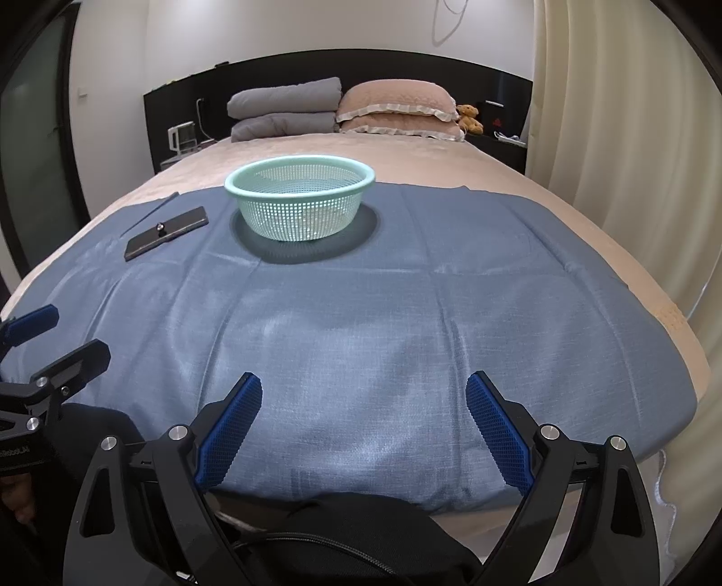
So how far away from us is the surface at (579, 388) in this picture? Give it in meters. Approximately 0.177m
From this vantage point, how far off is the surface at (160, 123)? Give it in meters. Approximately 1.456m
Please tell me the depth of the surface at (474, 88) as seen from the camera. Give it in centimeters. Approximately 134.7cm
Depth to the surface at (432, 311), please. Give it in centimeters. Approximately 25.6cm
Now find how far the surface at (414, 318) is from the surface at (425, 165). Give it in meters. Approximately 0.611m
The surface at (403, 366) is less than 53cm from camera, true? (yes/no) Yes
